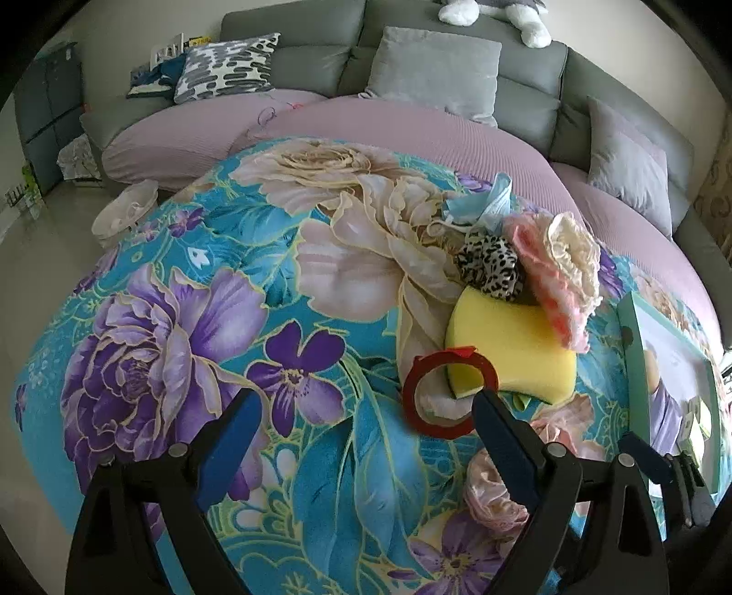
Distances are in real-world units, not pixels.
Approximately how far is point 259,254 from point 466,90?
78.9cm

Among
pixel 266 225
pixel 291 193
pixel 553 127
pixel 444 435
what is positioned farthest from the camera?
pixel 553 127

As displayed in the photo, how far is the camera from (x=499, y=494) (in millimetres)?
120

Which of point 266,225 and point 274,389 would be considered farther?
point 266,225

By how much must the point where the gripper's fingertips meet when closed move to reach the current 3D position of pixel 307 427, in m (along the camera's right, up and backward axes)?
(-0.033, -0.029, -0.019)

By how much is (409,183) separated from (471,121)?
50.2 centimetres

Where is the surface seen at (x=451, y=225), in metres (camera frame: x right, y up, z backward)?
(0.083, 0.085, -0.249)

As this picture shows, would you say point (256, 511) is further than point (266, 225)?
No

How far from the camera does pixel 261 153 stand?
336 millimetres

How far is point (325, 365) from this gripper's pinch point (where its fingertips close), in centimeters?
4.9

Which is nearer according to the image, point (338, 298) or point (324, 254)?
point (338, 298)

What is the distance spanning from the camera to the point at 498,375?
0.155 metres

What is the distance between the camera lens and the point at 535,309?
7.06 inches

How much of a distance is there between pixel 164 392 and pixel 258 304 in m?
0.093

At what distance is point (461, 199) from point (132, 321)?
0.333 metres

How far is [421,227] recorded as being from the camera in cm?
26.1

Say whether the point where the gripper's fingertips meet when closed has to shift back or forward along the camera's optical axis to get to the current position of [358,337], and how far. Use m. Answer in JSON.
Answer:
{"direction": "forward", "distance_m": 0.058}

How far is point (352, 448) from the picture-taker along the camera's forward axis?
146mm

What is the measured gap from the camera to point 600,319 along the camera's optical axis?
0.228 metres

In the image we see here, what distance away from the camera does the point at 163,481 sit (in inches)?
2.08

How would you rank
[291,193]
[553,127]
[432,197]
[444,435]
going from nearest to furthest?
1. [444,435]
2. [291,193]
3. [432,197]
4. [553,127]

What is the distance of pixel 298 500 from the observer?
0.125 meters

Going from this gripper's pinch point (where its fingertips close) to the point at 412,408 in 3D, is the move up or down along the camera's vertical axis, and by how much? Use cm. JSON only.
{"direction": "down", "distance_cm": 1.9}

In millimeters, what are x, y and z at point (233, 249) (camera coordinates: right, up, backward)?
(-114, 57, -221)

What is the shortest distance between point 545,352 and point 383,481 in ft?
0.434

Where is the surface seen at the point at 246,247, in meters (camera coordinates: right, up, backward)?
(-0.102, 0.058, -0.222)

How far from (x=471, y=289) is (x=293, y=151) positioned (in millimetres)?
317
